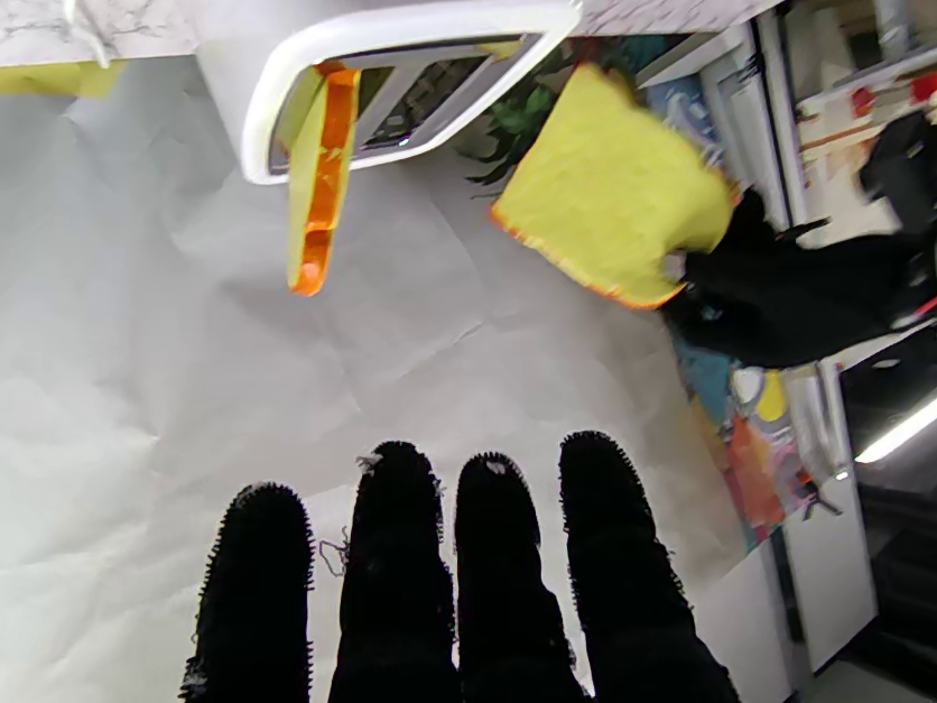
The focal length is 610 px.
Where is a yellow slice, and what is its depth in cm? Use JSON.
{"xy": [617, 197], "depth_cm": 37.6}
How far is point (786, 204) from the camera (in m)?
1.332
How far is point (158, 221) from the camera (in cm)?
81.6
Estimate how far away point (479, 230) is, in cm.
102.0
